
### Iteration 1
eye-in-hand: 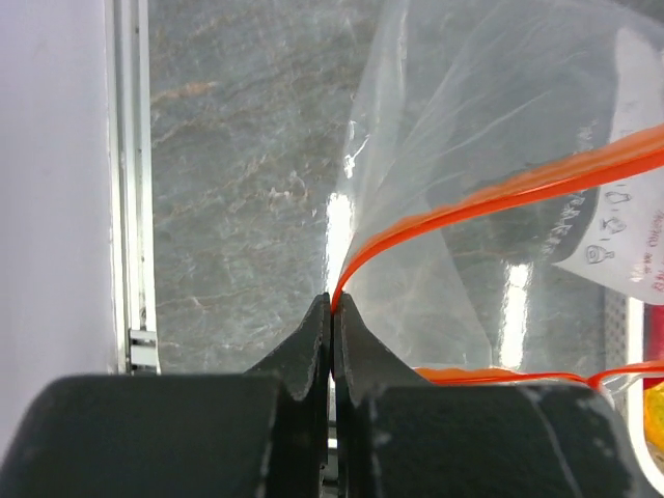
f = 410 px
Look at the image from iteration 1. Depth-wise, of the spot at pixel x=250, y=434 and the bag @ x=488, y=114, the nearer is the spot at pixel x=250, y=434.
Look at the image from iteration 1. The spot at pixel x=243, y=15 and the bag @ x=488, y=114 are 23.9cm apart.

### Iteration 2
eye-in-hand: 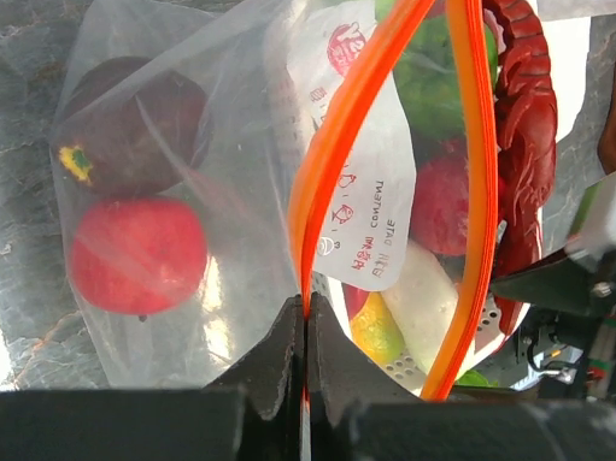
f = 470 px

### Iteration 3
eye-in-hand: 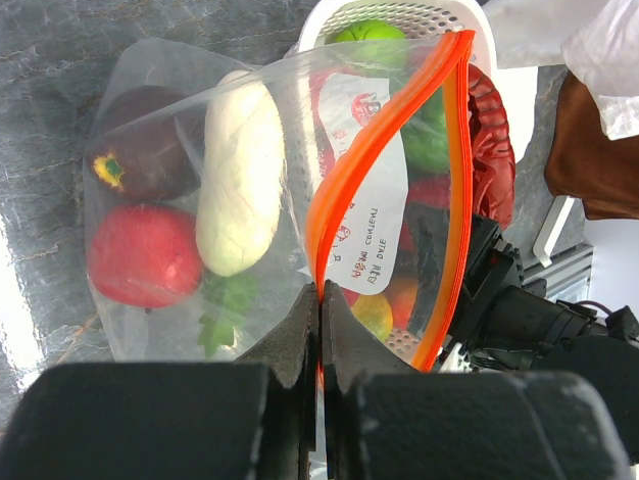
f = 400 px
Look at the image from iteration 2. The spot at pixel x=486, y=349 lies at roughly 43.2cm from the camera.

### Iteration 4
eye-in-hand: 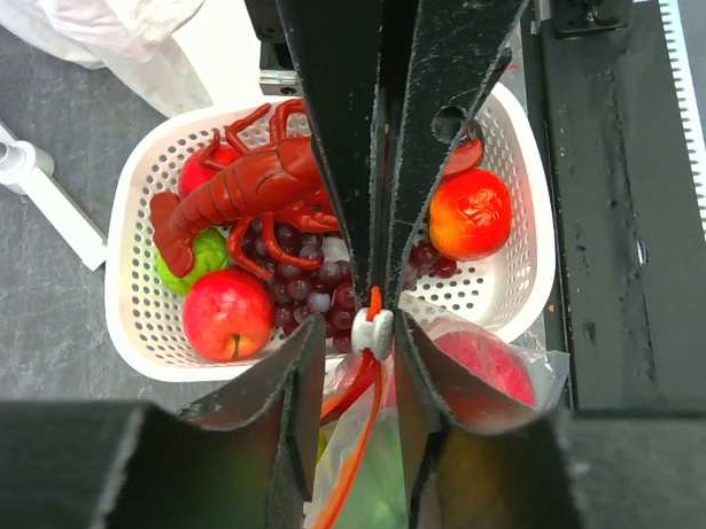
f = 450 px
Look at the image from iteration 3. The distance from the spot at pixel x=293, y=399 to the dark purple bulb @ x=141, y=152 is 25.5cm.
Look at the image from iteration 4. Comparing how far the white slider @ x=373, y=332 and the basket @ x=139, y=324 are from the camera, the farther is the basket.
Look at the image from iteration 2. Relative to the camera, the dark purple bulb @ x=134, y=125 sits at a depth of 31.4cm.
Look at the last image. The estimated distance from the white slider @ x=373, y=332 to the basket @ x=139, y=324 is 31.4cm.
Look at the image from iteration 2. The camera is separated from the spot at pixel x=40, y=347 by 31.1cm.
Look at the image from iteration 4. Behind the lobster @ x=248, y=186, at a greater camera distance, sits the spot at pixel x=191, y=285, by 5.5cm.
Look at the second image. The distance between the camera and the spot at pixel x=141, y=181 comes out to 31.9cm.
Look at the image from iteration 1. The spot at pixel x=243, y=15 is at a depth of 36.9cm.
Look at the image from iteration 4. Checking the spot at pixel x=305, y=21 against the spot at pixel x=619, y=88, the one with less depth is the spot at pixel x=305, y=21.
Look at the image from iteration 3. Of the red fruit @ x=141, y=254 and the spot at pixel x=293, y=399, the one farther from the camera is the red fruit @ x=141, y=254.
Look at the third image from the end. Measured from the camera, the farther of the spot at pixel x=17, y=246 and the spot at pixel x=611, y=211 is the spot at pixel x=17, y=246.
